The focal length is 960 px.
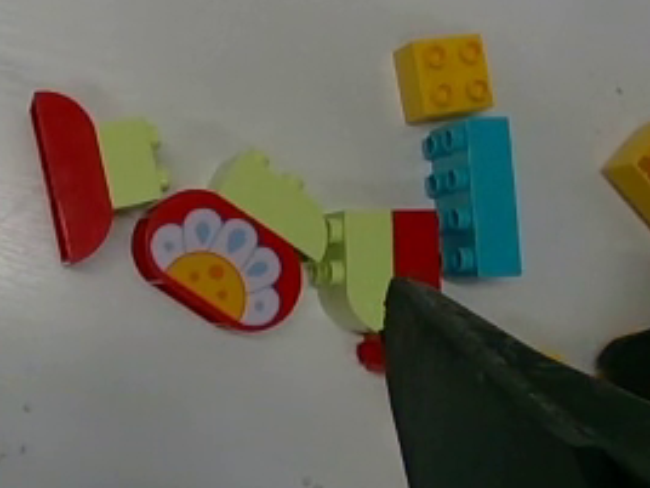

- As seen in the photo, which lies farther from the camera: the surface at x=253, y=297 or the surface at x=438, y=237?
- the surface at x=438, y=237
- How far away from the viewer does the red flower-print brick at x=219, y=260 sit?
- 347 millimeters
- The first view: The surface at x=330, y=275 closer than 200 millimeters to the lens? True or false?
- false
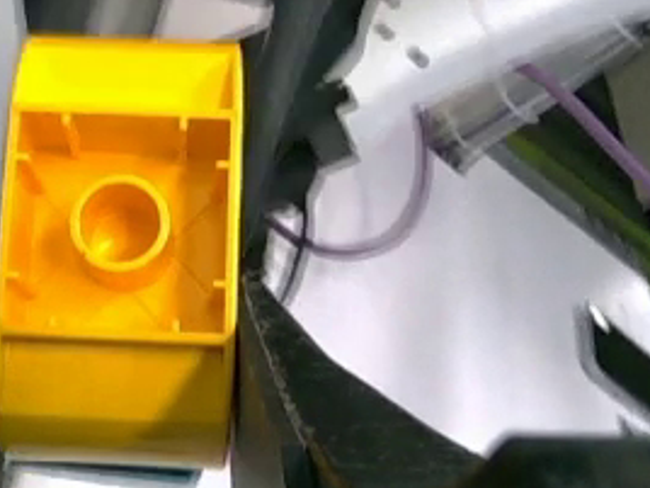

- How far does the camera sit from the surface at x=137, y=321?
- 117 millimeters
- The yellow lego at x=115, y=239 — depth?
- 127 millimeters
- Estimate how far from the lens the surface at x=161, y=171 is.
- 131 millimeters
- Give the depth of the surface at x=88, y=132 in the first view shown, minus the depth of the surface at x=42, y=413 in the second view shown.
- 246 millimeters
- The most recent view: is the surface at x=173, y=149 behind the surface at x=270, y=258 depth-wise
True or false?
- false
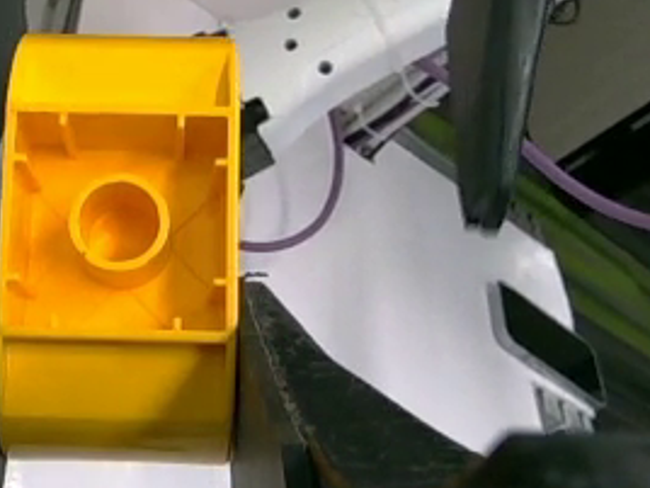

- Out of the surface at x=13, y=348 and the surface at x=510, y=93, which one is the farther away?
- the surface at x=510, y=93
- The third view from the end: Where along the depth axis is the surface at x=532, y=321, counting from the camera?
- 428 millimeters
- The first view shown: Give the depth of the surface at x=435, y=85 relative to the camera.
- 394 millimeters
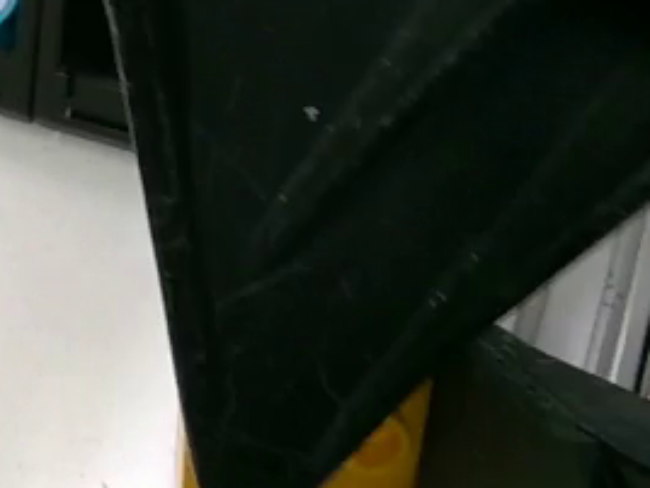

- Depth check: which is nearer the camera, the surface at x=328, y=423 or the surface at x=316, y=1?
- the surface at x=316, y=1
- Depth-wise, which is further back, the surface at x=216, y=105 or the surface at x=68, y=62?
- the surface at x=68, y=62
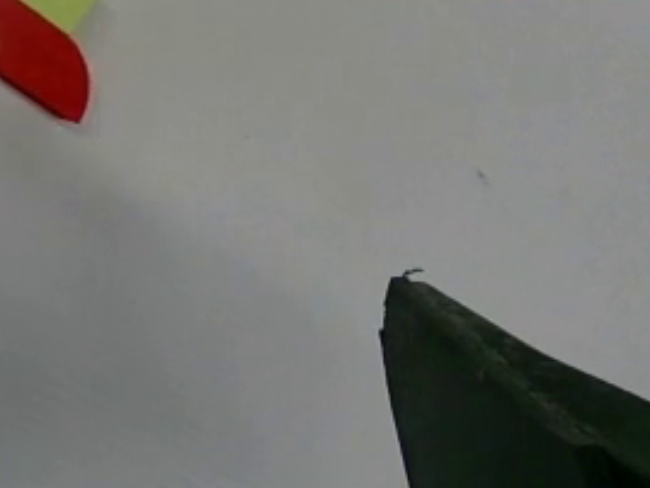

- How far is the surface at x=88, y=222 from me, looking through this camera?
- 298 millimeters
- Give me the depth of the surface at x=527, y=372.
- 107 millimeters
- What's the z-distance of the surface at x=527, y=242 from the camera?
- 375 millimeters
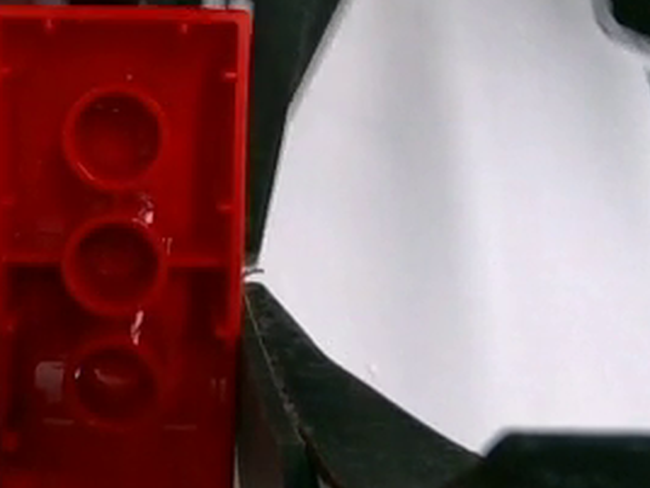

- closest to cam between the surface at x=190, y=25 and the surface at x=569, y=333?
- the surface at x=190, y=25
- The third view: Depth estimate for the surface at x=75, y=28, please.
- 684 millimeters
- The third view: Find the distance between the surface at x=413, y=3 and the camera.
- 512 millimeters
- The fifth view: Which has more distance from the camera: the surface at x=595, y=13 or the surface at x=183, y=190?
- the surface at x=595, y=13
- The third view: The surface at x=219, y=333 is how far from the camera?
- 124 millimeters
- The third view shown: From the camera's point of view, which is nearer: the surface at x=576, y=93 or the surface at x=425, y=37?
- the surface at x=425, y=37
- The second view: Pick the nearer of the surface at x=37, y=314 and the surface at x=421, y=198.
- the surface at x=37, y=314
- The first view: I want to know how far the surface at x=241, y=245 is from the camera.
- 351 millimeters
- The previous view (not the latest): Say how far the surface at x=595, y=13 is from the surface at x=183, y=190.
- 172 millimeters
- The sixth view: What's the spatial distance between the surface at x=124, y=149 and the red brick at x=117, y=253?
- 13 millimeters
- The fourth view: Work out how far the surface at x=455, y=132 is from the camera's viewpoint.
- 100 millimeters
